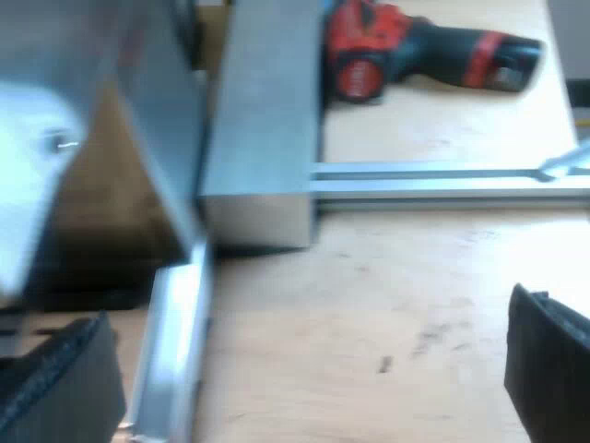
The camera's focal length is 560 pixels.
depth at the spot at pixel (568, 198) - 46.5 cm.
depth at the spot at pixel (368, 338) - 42.7 cm.
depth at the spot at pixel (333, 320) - 43.6 cm.
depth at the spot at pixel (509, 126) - 52.2 cm.
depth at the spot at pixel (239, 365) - 42.3 cm.
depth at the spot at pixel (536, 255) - 45.3 cm.
